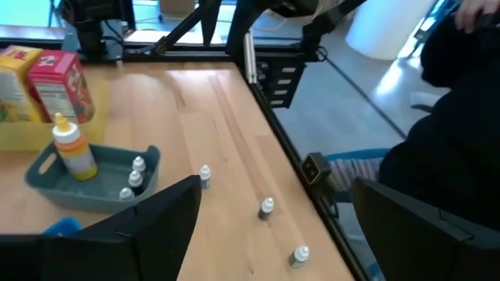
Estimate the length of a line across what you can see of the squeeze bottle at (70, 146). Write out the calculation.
Physical size: about 4.0 cm
Opposite edges: (58, 154), (84, 139)
Apparent size = sqrt((84 - 58)^2 + (154 - 139)^2) = 30 px
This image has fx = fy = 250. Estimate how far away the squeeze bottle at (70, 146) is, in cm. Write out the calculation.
Depth = focal length * physical size / apparent size = 250 * 4.0 / 30 = 33.3 cm
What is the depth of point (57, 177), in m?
0.370
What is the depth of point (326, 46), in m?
3.057
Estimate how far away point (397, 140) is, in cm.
201.2
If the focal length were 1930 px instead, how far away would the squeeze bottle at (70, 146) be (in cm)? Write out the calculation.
Depth = focal length * physical size / apparent size = 1930 * 4.0 / 30 = 257.3 cm
